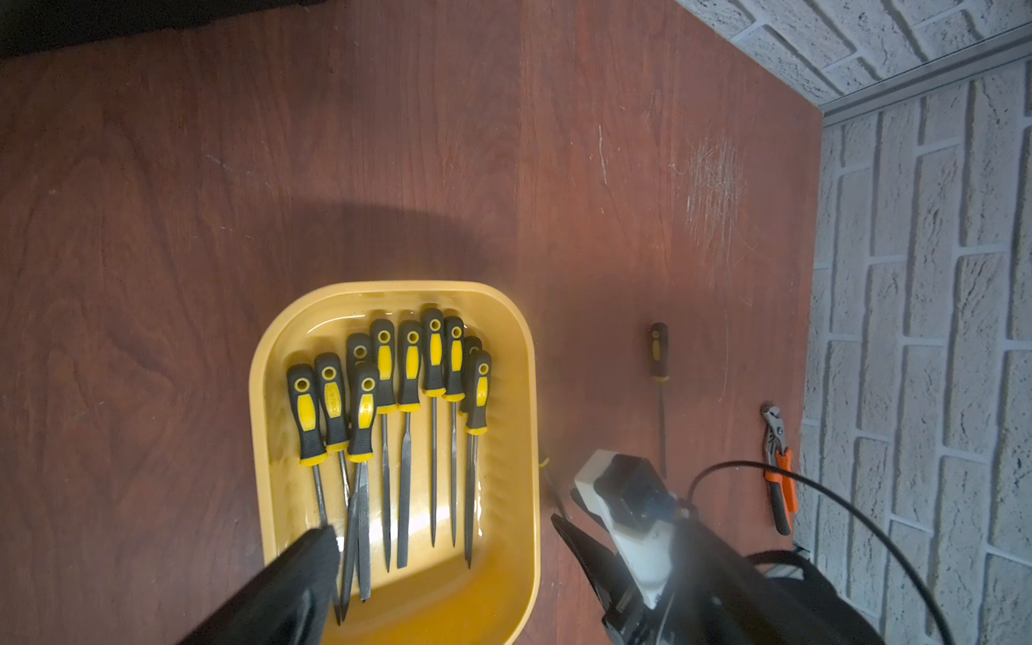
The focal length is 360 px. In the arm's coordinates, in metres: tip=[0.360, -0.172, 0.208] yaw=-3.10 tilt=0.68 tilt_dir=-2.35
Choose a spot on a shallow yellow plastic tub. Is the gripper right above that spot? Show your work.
Shallow yellow plastic tub: pixel (435, 601)
Spot straight below the gripper: (379, 405)
Error right in the picture ≈ 0.042 m
Error up in the picture ≈ -0.151 m
Picture right, in the arm's axes = (cos(yaw), sin(yaw)) = (cos(-3.10), sin(-3.10)) = (-0.999, -0.042)
Picture up, in the arm's axes = (-sin(yaw), cos(yaw)) = (0.042, -0.999)
Move = error right × picture right + error up × picture up = 0.042 × (-0.999, -0.042) + (-0.151) × (0.042, -0.999) = (-0.048, 0.149) m
Goal = tip + move = (0.360, -0.172) + (-0.048, 0.149) = (0.312, -0.023) m
Distance to move = √((-0.048)² + 0.149²) = 0.157 m
Lined up (within 0.02 m)? 0.157 ≥ 0.02, so no
